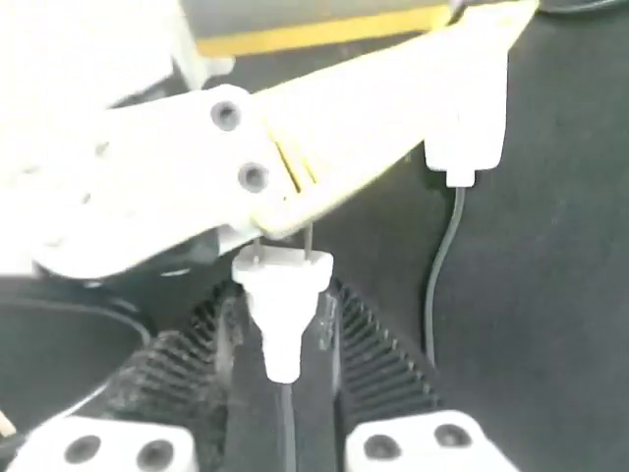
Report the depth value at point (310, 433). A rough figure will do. Approx. 22 centimetres.
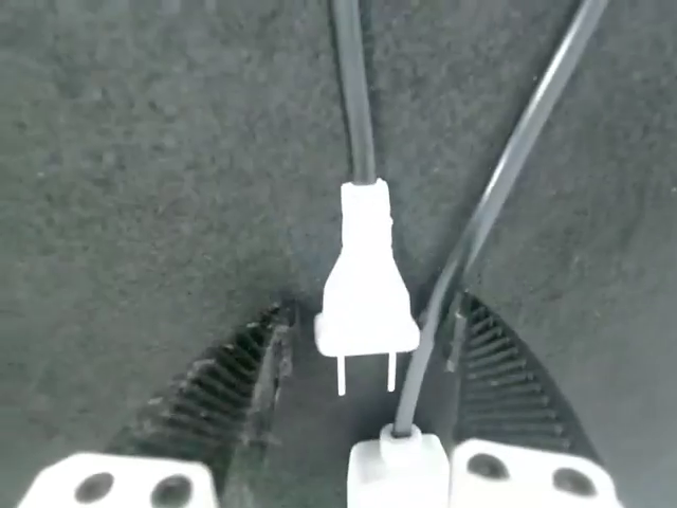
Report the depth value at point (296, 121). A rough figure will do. Approx. 9 centimetres.
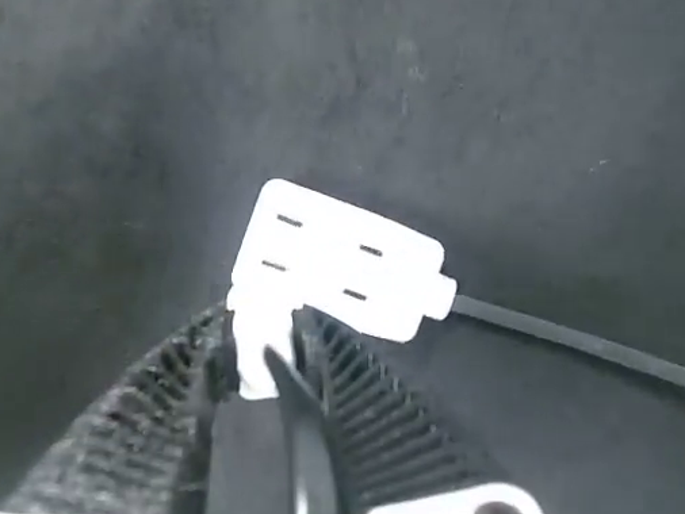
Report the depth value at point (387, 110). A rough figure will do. Approx. 17 centimetres.
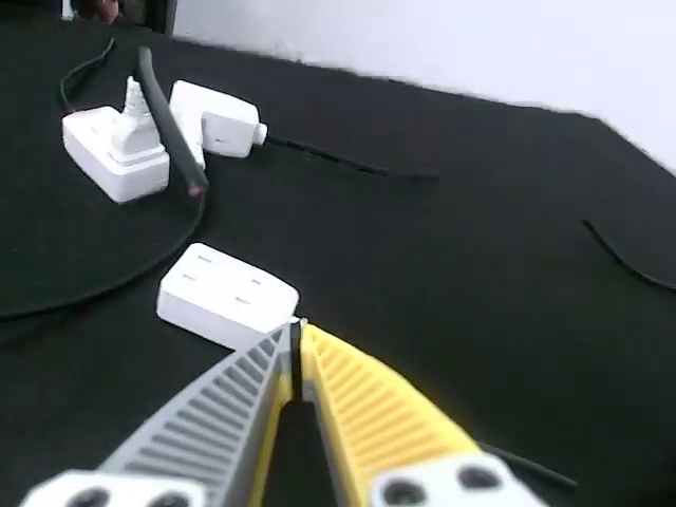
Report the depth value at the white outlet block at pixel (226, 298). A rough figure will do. Approx. 18 centimetres.
